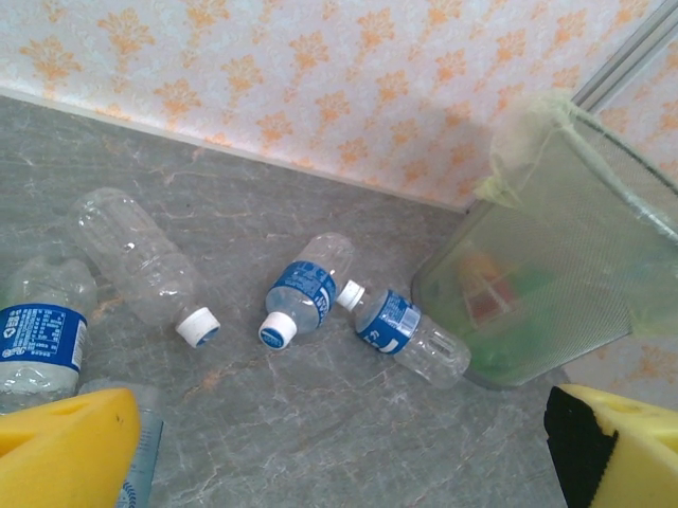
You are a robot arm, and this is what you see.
> Tap the white-capped bottle at 156,279 on its right side, camera view. Does the white-capped bottle at 156,279 end up farther or closer, relative to the blue-capped bottle at 300,298?
Farther
> In this photo, which way should my eyes move to go from the blue-capped bottle at 300,298 to the white-capped bottle at 156,279, right or left?
Left
